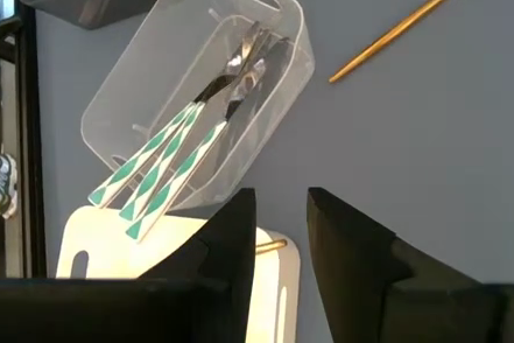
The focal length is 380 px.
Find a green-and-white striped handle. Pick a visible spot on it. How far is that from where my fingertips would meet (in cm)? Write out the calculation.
Where the fingertips would meet: pixel (279, 203), depth ≈ 11.0 cm
Green-and-white striped handle: pixel (162, 202), depth ≈ 28.0 cm
Ahead = object depth − fingertip depth = 28.0 − 11.0 = 17.0 cm
Right of the fingertips ≈ -7.1 cm
Down from the fingertips ≈ 2.9 cm
Distance = √(ahead² + right² + down²) = √(17.0² + (-7.1)² + 2.9²) = 18.6 cm
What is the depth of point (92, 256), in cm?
34.0
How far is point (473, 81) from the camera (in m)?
0.294
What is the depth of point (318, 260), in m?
0.091
